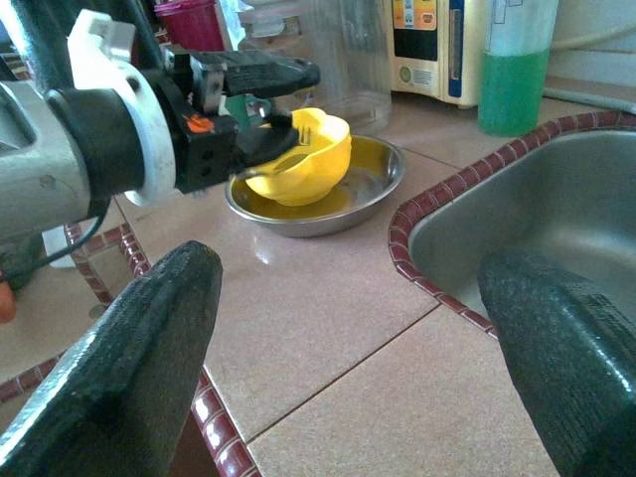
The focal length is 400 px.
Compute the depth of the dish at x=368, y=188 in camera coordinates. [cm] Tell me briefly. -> About 36.0 centimeters.
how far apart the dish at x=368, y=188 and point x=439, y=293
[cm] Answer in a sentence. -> I get 13.5 centimeters.
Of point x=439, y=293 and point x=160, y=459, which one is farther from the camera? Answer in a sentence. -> Point x=439, y=293 is the farther one.
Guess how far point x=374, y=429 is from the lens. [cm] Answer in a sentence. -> I'd estimate 19.2 centimeters.
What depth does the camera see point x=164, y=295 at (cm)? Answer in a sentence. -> It's roughly 7.0 centimeters from the lens.
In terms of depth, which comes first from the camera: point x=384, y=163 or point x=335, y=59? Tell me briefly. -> Closer: point x=384, y=163
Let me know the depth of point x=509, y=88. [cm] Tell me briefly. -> Around 38.5 centimeters.
